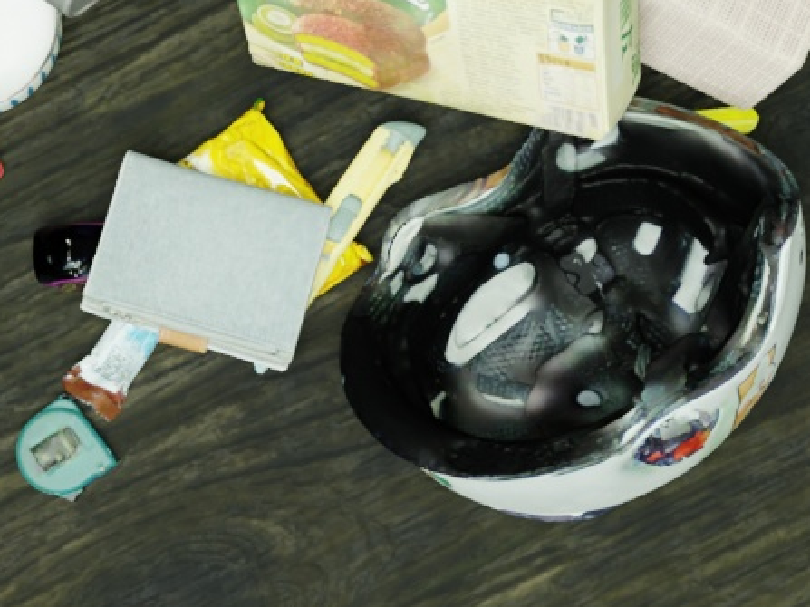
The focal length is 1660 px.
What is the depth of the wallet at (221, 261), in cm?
99.0
